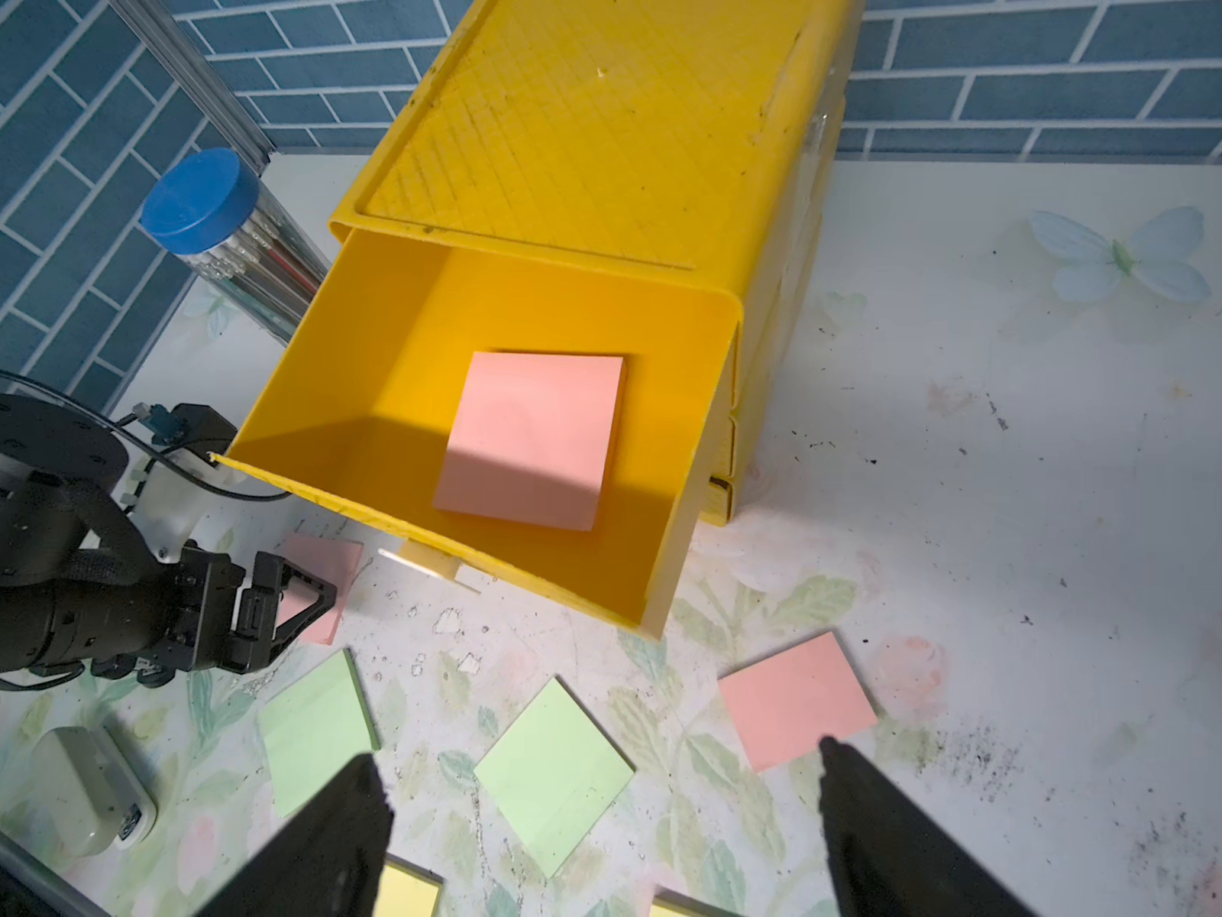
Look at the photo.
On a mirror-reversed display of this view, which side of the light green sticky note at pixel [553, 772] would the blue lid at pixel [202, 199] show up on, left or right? right
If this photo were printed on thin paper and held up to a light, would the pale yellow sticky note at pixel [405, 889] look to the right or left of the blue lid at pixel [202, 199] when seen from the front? right
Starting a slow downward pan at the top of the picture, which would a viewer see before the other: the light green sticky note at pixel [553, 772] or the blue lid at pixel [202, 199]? the blue lid
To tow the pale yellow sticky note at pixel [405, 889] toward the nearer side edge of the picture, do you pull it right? no
